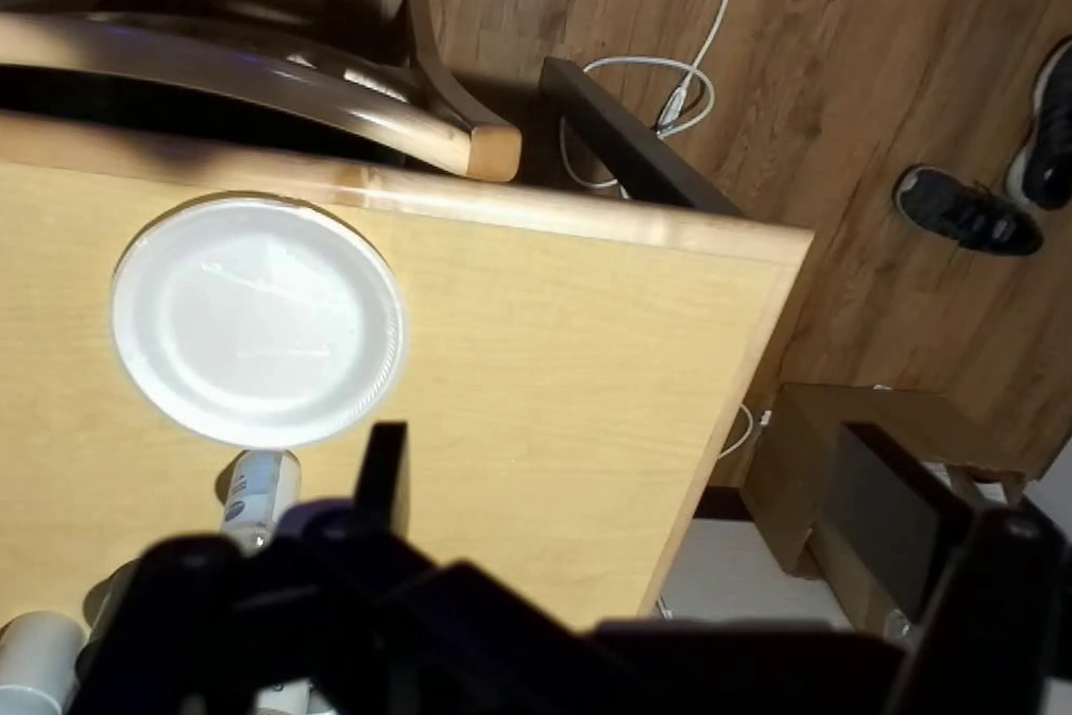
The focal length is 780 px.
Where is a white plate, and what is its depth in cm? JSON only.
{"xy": [259, 336], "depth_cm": 61.5}
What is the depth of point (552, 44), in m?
1.295
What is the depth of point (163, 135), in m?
0.548
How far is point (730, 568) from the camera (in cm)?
170.7
